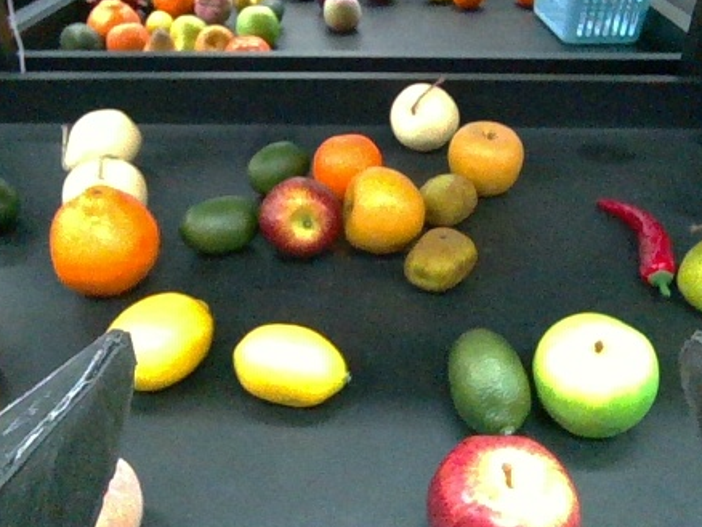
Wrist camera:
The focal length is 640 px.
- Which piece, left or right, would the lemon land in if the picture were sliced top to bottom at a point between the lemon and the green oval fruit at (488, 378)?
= left
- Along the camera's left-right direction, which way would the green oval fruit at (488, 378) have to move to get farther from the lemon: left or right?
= right
